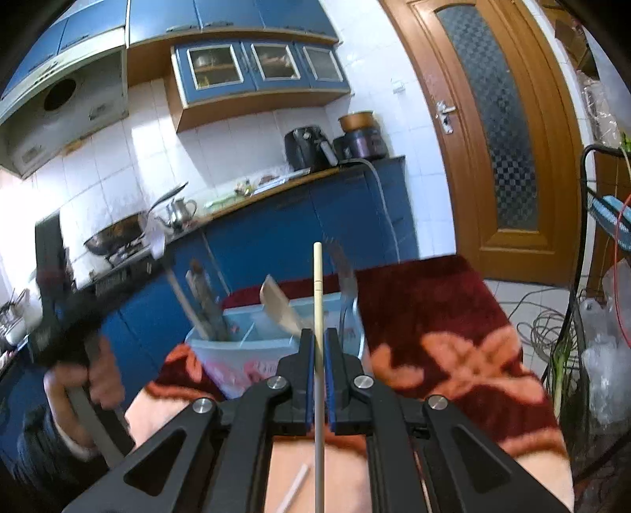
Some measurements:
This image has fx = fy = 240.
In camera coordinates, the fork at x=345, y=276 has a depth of 8.4 inches.
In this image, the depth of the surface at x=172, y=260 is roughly 9.0 inches.
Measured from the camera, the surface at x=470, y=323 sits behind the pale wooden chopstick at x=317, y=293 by 5.0 inches.
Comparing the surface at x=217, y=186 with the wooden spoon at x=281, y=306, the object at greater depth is the surface at x=217, y=186.
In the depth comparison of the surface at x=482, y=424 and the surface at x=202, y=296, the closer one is the surface at x=482, y=424.
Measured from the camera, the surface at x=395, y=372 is 10.0 inches away.
